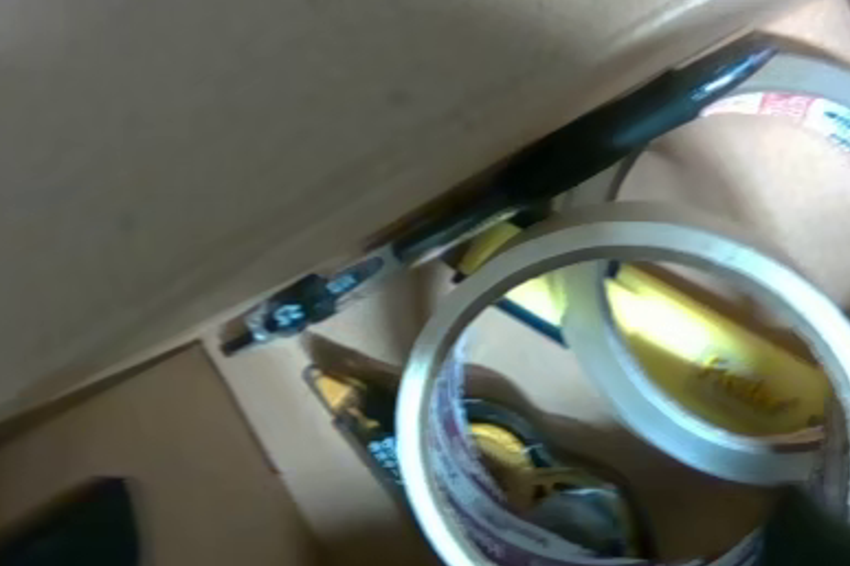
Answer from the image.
[request] So in this frame, is the gripper off to the left or the right of the white tape roll @ x=804, y=91?
[A] left
[B] right
[reply] A
[request] Is the yellow marker @ x=732, y=376 at a distance of more than 0.2 metres from the gripper's fingertips, in a straight line?
[A] Yes
[B] No
[reply] B
[request] In the image, going from the white tape roll @ x=804, y=91 to the yellow marker @ x=732, y=376, is the direction up or down?
[A] up
[B] down
[reply] B
